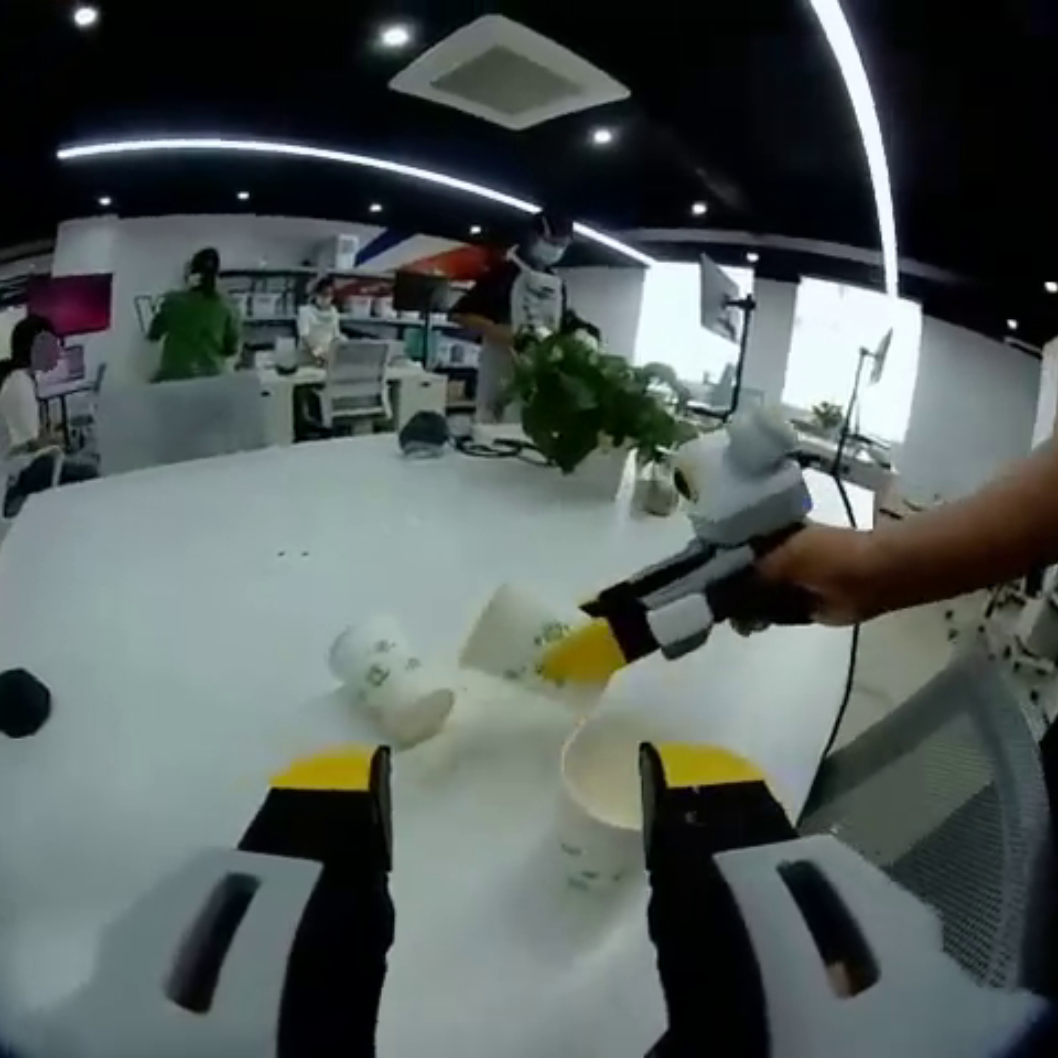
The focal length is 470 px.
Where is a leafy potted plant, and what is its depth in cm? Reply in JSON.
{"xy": [594, 408], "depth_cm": 80.3}
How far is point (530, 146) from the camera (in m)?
3.08
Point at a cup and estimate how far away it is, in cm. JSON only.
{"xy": [406, 693], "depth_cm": 30.0}
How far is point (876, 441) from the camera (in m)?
2.40
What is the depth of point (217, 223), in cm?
347.4
